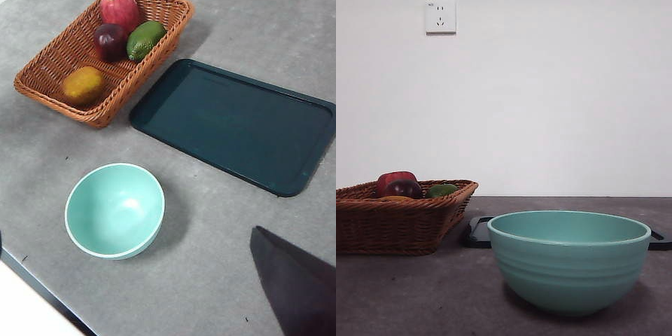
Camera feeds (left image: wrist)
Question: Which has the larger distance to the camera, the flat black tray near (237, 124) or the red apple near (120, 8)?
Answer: The red apple, I'd say.

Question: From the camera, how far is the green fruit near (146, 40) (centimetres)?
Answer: Maybe 54.8 centimetres.

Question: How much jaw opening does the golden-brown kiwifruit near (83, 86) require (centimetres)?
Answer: About 7.1 centimetres across.

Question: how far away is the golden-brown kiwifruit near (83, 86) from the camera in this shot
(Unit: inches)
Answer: That's 20.9 inches.

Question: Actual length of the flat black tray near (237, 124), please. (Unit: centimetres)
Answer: It's about 26.7 centimetres long.

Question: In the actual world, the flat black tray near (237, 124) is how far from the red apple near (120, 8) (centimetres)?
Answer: Approximately 28.6 centimetres.

